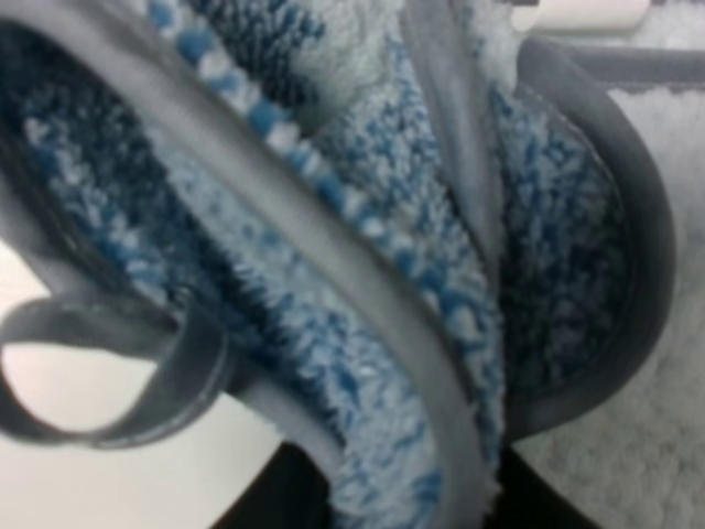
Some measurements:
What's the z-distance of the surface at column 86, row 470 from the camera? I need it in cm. Maybe 19.4 cm.
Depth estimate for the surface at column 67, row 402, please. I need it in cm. Estimated at 19.3 cm.
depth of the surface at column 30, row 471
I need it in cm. The depth is 19.2 cm.
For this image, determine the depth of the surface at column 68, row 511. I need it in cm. 19.4 cm from the camera.
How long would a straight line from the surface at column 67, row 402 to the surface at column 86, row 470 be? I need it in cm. Around 2.0 cm.
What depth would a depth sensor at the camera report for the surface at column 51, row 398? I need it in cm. The depth is 19.2 cm.
